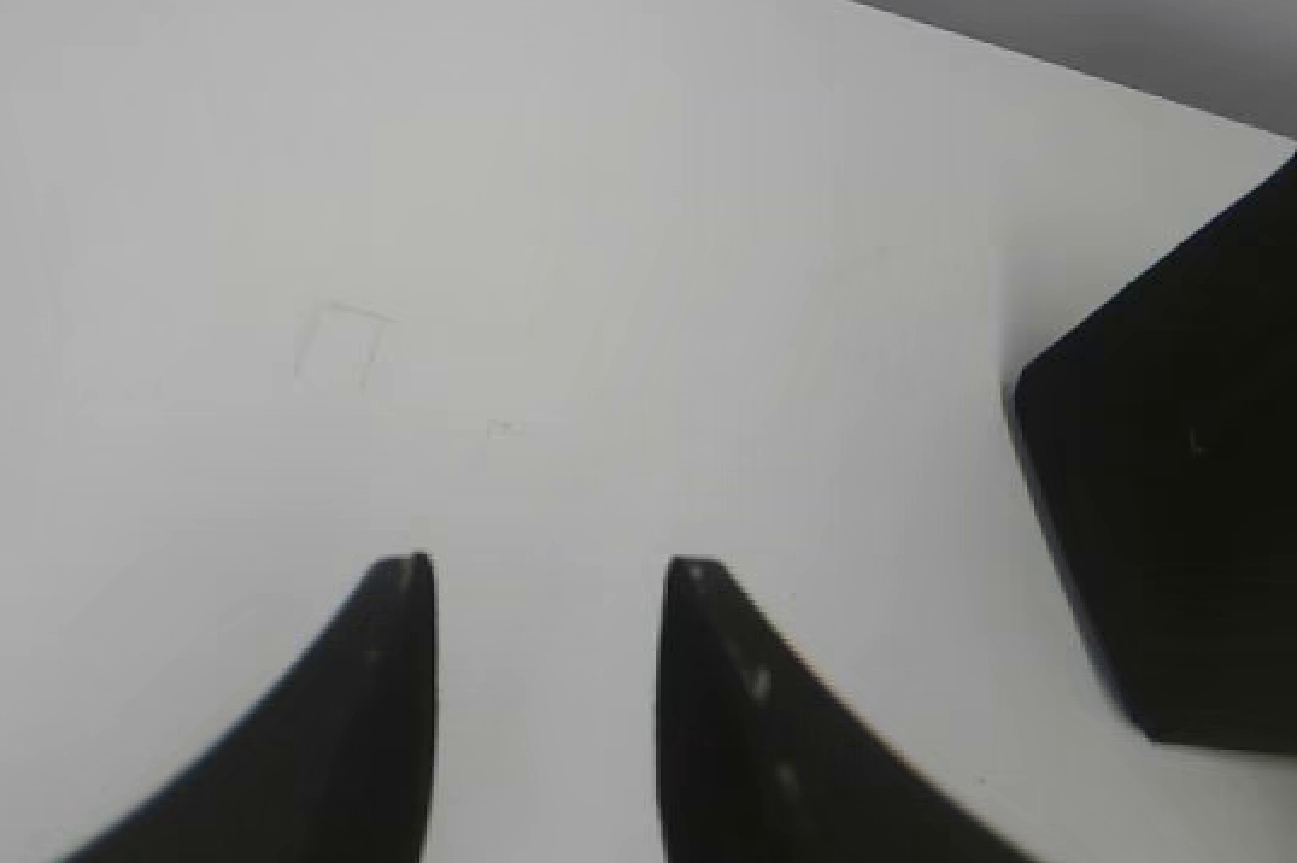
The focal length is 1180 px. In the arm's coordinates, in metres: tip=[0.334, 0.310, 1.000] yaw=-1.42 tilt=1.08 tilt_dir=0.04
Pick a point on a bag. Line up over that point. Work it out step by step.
Bag: at (1177, 507)
Spot straight below the gripper: below the image
Gap right in the image ≈ 0.257 m
Gap up in the image ≈ 0.164 m
Image right, in the arm's axes = (cos(yaw), sin(yaw)) = (cos(-1.42), sin(-1.42)) = (0.150, -0.989)
Image up, in the arm's axes = (-sin(yaw), cos(yaw)) = (0.989, 0.150)
Move = gap right * image right + gap up * image up = 0.257 * (0.150, -0.989) + 0.164 * (0.989, 0.150) = (0.201, -0.230) m
Goal = tip + move = (0.334, 0.310) + (0.201, -0.230) = (0.535, 0.080) m
Distance to move = sqrt(0.201^2 + (-0.230)^2) = 0.305 m
Lined up before moving (within 0.02 m)? 0.305 >= 0.02, so no
